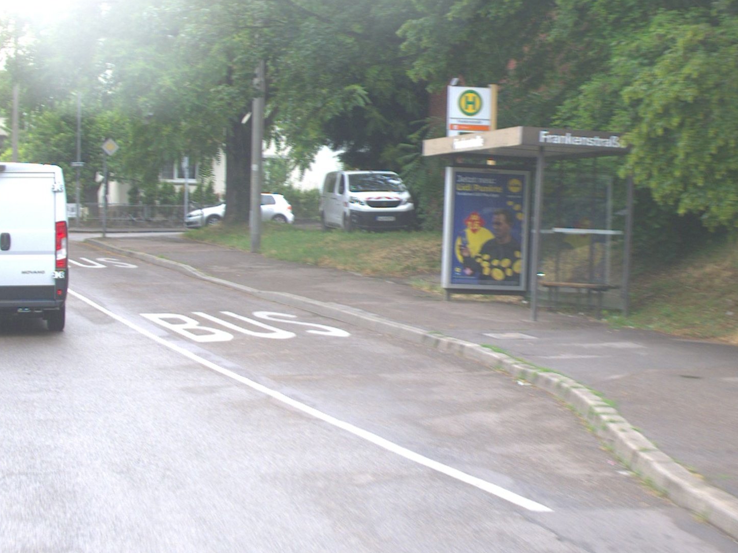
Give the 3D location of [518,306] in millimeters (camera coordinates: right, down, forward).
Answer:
(2224, 451, 25834)

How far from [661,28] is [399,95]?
2749 cm

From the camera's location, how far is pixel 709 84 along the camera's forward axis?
65.2ft

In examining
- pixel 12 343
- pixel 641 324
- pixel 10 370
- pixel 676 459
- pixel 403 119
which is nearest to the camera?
pixel 676 459

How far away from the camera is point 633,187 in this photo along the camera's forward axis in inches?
1014

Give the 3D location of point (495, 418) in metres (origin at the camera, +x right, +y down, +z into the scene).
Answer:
(1.01, 1.13, 13.94)

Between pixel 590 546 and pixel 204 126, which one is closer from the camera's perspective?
pixel 590 546

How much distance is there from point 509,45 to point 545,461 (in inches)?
867

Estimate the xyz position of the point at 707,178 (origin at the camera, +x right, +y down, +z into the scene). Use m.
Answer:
(3.91, -1.13, 20.13)

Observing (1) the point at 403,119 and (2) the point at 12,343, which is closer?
(2) the point at 12,343

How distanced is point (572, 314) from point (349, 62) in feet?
41.7

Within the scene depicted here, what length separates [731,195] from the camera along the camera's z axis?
19885 millimetres

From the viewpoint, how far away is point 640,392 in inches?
585

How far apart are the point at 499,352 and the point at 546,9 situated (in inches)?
491

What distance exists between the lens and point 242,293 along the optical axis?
30.7m

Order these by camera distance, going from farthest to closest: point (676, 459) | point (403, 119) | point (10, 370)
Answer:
point (403, 119) → point (10, 370) → point (676, 459)

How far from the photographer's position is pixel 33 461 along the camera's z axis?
38.2ft

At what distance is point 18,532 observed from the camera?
29.7 ft

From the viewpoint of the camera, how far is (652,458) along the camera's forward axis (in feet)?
36.2

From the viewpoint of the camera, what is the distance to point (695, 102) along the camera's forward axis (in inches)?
785

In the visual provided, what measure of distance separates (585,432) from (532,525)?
13.7ft

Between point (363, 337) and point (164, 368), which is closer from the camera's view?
point (164, 368)

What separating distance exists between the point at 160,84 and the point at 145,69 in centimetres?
73
